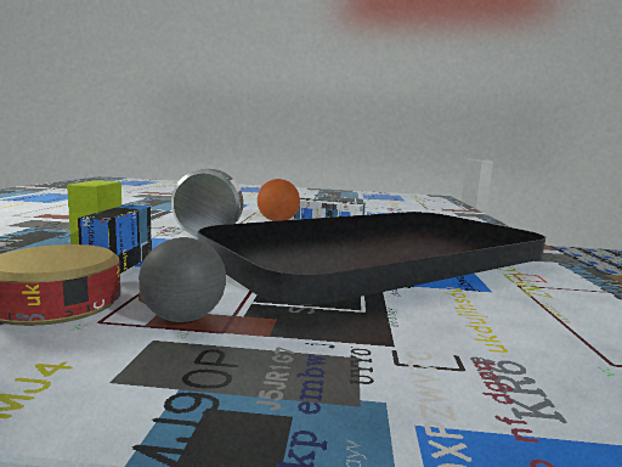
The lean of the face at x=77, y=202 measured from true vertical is 0°.
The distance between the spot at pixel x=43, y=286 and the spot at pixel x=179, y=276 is 8.7 cm.
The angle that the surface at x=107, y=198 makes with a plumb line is 0°.
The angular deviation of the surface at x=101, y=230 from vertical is 0°.
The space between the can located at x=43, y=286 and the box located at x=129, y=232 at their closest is 1.6 cm.
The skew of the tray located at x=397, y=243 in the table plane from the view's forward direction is 55°.
